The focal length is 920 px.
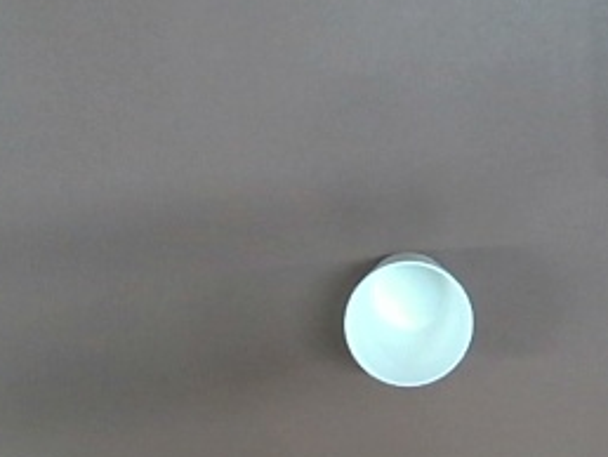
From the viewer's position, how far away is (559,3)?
0.57 meters

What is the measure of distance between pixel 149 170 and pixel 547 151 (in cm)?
26.3

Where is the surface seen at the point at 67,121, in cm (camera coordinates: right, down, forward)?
(-15.4, -7.0, 61.9)

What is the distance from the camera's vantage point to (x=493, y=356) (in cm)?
61.5

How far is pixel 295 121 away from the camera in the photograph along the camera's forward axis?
0.60 m

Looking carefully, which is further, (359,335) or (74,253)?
(74,253)

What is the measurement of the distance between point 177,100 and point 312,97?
88 millimetres

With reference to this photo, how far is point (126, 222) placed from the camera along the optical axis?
2.054ft

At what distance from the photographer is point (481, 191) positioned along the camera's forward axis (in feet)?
1.96

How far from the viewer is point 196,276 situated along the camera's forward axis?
2.058 ft

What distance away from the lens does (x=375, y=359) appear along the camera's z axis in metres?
0.56

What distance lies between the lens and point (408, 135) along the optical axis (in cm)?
59.7

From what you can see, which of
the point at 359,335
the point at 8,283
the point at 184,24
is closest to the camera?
the point at 359,335

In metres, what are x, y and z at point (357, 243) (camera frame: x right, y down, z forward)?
(0.036, 0.011, 0.612)

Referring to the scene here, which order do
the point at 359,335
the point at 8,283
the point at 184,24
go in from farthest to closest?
1. the point at 8,283
2. the point at 184,24
3. the point at 359,335

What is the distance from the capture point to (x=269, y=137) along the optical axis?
1.990 feet

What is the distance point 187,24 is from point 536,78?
22.7 centimetres

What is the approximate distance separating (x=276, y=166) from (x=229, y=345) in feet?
0.42

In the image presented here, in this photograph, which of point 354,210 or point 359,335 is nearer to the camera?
point 359,335

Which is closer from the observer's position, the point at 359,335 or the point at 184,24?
the point at 359,335

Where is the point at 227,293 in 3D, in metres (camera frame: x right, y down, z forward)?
(-0.051, 0.045, 0.627)

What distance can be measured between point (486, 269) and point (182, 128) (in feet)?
0.73

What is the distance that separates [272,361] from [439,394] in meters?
0.12
